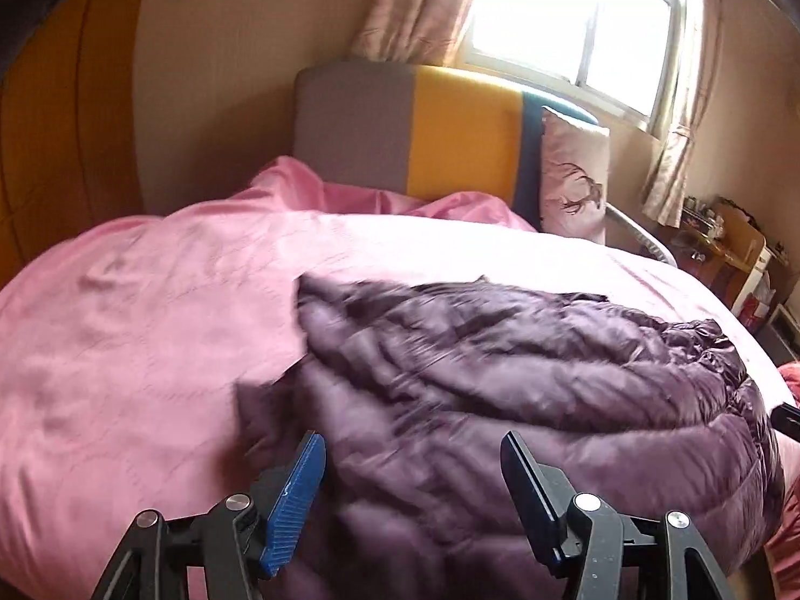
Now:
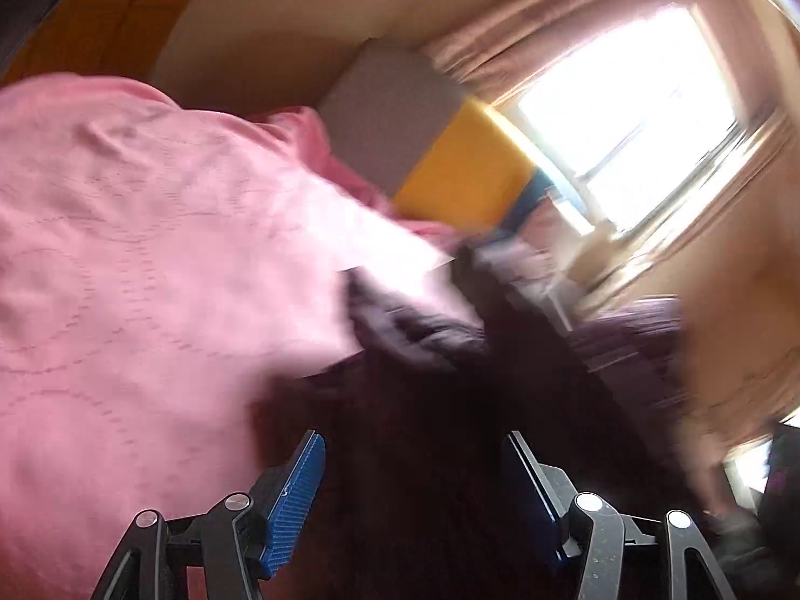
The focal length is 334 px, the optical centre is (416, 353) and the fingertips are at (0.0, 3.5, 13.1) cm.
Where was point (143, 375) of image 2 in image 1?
[144, 426]
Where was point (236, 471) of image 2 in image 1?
[206, 478]
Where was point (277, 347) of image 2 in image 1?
[247, 369]
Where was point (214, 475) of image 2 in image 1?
[187, 485]
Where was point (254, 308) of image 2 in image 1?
[229, 346]
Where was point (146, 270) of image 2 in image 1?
[148, 353]
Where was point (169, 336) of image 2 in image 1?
[162, 393]
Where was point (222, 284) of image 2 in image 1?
[202, 339]
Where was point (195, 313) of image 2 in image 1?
[181, 369]
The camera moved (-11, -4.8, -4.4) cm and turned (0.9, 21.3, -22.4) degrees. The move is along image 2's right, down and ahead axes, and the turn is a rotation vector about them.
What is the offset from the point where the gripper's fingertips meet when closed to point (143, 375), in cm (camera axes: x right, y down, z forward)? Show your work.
In image 1: (144, 426)
Lens distortion: too large to triangulate
Depth by eye ~ 13.9 cm
Right of the camera ~ -15.2 cm
Down from the camera ~ 1.2 cm
From the fingertips = (right, down, depth) - fingertips = (-15.2, 1.2, 13.9) - (0.0, 3.5, 13.1) = (-15.2, -2.3, 0.8) cm
Between the fingers? no
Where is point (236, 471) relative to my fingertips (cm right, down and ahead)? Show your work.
In image 1: (206, 478)
Lens distortion: too large to triangulate
Depth by eye ~ 14.9 cm
Right of the camera ~ -9.5 cm
Down from the camera ~ 6.2 cm
From the fingertips = (right, down, depth) - fingertips = (-9.5, 6.2, 14.9) - (0.0, 3.5, 13.1) = (-9.5, 2.7, 1.8) cm
Between the fingers? no
